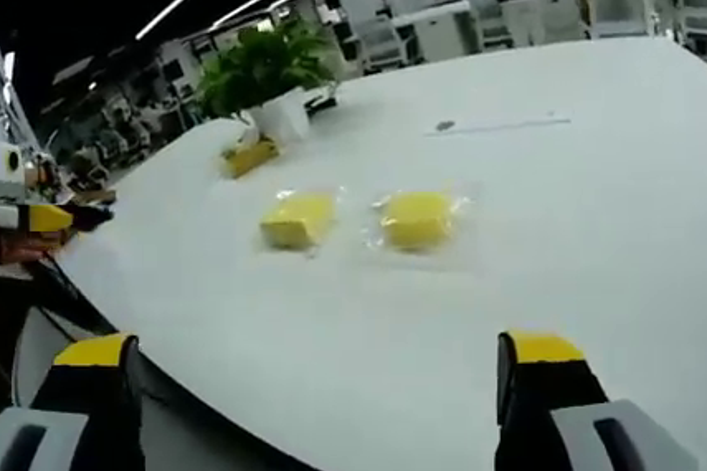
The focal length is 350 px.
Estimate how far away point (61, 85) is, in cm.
457.8
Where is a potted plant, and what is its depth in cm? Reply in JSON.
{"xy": [258, 76], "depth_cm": 75.0}
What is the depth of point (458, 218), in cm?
40.2
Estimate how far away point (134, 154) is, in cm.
540.8
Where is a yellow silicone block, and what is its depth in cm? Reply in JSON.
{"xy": [299, 223], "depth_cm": 47.1}
